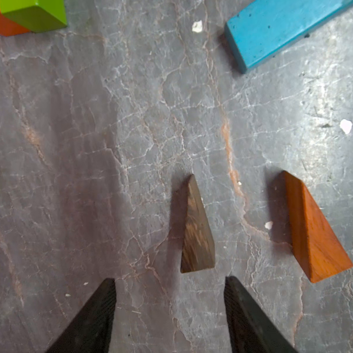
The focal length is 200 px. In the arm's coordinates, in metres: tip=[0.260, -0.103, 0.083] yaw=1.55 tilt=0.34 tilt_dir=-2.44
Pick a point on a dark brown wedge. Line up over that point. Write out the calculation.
Dark brown wedge: pixel (195, 232)
Where the gripper would land: (184, 238)
Gap right in the picture ≈ 0.008 m
Gap up in the picture ≈ 0.004 m
Picture right, in the arm's axes = (cos(yaw), sin(yaw)) = (cos(1.55), sin(1.55)) = (0.021, 1.000)
Picture up, in the arm's axes = (-sin(yaw), cos(yaw)) = (-1.000, 0.021)
Move = gap right × picture right + gap up × picture up = 0.008 × (0.021, 1.000) + 0.004 × (-1.000, 0.021) = (-0.004, 0.008) m
Target = tip + move = (0.260, -0.103) + (-0.004, 0.008) = (0.256, -0.095) m
Distance to move = √((-0.004)² + 0.008²) = 0.009 m
Already lined up (within 0.02 m)? 0.009 < 0.02, so yes
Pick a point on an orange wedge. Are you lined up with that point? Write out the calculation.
Orange wedge: pixel (314, 235)
Where the gripper would land: (184, 238)
Gap right in the picture ≈ 0.079 m
Gap up in the picture ≈ 0.010 m
Picture right, in the arm's axes = (cos(yaw), sin(yaw)) = (cos(1.55), sin(1.55)) = (0.021, 1.000)
Picture up, in the arm's axes = (-sin(yaw), cos(yaw)) = (-1.000, 0.021)
Move = gap right × picture right + gap up × picture up = 0.079 × (0.021, 1.000) + 0.010 × (-1.000, 0.021) = (-0.008, 0.079) m
Target = tip + move = (0.260, -0.103) + (-0.008, 0.079) = (0.252, -0.024) m
Distance to move = √((-0.008)² + 0.079²) = 0.079 m
Lined up (within 0.02 m)? 0.079 ≥ 0.02, so no
